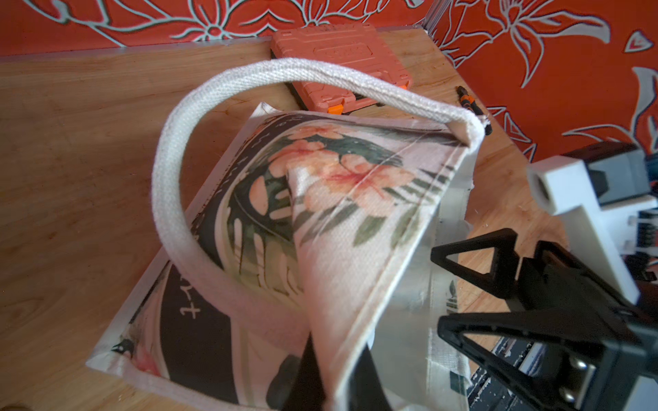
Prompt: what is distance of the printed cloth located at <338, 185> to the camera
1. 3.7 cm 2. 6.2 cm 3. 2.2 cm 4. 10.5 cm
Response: 4

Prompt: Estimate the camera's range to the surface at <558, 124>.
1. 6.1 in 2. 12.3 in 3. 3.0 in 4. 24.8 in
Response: 4

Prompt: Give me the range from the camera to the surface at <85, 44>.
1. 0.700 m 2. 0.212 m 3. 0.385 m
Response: 3

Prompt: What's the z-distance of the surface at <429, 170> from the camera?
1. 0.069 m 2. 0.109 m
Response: 2

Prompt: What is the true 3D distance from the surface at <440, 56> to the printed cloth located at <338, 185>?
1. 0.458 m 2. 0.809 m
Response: 2

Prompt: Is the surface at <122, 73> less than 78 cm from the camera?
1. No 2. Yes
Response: 2

